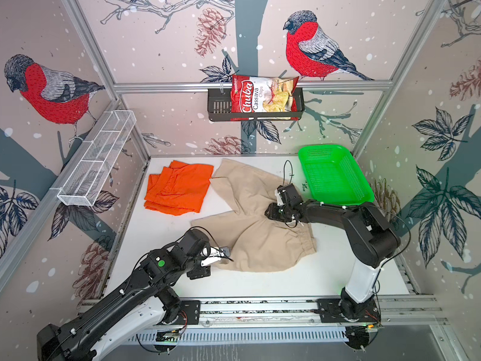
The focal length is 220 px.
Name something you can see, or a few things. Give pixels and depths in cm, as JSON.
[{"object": "red cassava chips bag", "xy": [253, 98], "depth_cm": 89.6}, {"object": "aluminium base rail", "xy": [394, 309], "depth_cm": 76.4}]
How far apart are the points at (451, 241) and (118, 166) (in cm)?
131.4
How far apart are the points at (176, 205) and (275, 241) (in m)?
0.465
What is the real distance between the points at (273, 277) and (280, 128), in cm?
71.6
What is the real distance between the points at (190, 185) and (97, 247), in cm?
45.0
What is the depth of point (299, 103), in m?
0.935
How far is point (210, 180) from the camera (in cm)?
108.9
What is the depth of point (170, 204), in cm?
100.0
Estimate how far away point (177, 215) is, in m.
0.981
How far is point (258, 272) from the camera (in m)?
0.835
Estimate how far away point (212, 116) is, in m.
0.941
